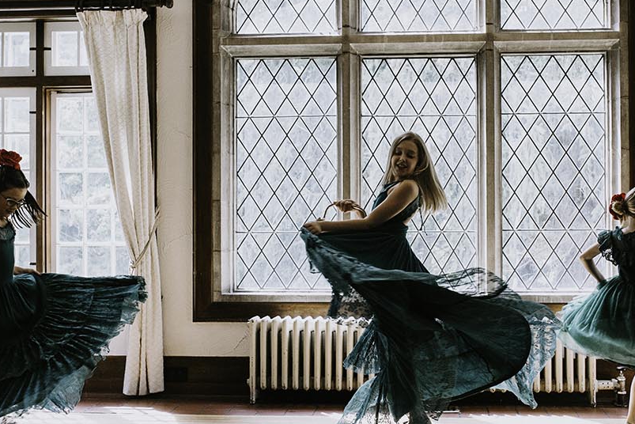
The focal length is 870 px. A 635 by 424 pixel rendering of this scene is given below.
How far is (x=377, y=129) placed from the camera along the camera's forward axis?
6.60 metres

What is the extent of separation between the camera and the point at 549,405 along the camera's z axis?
20.1 feet

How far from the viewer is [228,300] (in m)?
6.51

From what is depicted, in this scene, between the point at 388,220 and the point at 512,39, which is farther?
the point at 512,39

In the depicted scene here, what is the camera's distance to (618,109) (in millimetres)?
6330

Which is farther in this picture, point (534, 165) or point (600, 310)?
point (534, 165)

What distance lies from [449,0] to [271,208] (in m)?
2.07

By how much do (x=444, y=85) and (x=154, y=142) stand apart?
2222mm

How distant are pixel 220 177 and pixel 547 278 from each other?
8.38 ft

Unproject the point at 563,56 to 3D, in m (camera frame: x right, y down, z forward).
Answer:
(1.85, -1.17, 6.52)

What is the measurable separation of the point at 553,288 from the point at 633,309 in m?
1.63

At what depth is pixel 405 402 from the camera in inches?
176

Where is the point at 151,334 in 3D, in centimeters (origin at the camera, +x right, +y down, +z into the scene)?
(-121, 89, 636)

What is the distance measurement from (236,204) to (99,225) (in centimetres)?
108

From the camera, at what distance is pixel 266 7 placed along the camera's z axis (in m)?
6.73

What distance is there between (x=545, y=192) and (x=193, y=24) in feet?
9.55

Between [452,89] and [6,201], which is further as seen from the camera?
[452,89]

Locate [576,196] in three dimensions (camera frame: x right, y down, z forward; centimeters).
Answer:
(193, -11, 646)

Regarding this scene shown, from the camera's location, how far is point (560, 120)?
6495mm

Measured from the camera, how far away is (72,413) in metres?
5.85

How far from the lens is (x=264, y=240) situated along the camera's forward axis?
664 centimetres
